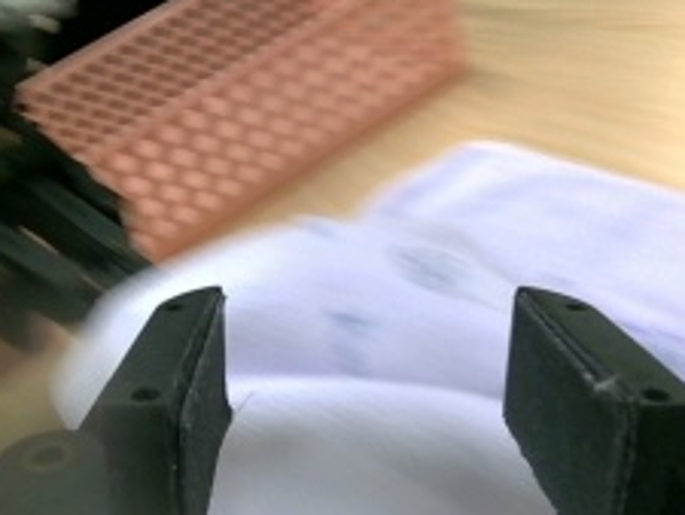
Input: Please tell me whether point <62, 89> or the basket at pixel <275, 71> is farther from the camera.
Output: Point <62, 89>
Input: Check: point <199, 114> nearer than 0.53 metres to camera? (yes/no)
Output: Yes
Input: Is the camera more than 1.2 metres away from point <50, 123>? (yes/no)
Output: No
Input: Need depth of point <555, 28> from the camera. Report lengths in meters.
Output: 0.458 metres
Input: Checking: how far is point <555, 28> from the basket at pixel <275, 71>? Report lengths in meters.
Output: 0.202 metres
Input: From the camera, how far is point <150, 123>? Report lengths in meters.
Output: 0.355 metres
Input: Point <62, 89> to point <150, 123>, how far? Report lengths in meters.
Output: 0.195 metres
